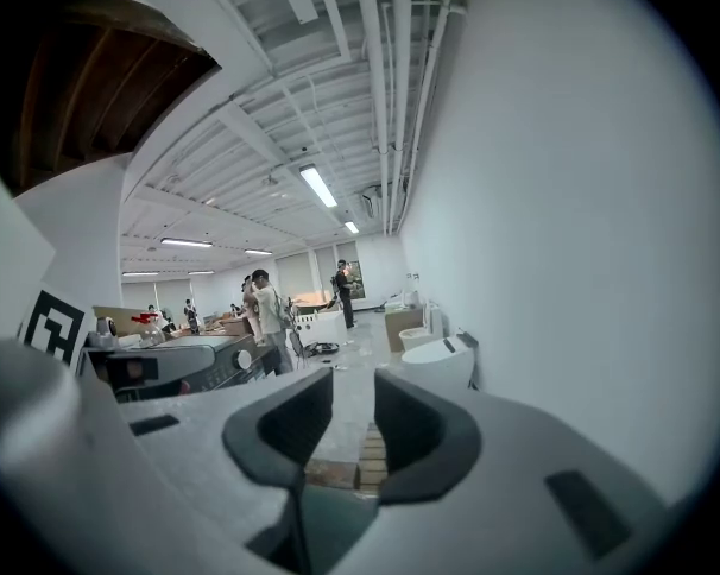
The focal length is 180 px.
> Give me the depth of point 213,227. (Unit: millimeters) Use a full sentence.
In this image, the depth of point 213,227 is roughly 2894 mm.
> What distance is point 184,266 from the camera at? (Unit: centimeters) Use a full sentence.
Point 184,266 sits 338.4 cm from the camera.
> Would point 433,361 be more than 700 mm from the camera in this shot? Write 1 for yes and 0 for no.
1
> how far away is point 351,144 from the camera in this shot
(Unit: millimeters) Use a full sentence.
The z-distance from the camera to point 351,144 is 1807 mm.
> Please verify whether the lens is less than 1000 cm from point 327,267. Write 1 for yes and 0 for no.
1
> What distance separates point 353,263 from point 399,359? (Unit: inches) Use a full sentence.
The segment joining point 353,263 and point 399,359 has a length of 101.5 in.
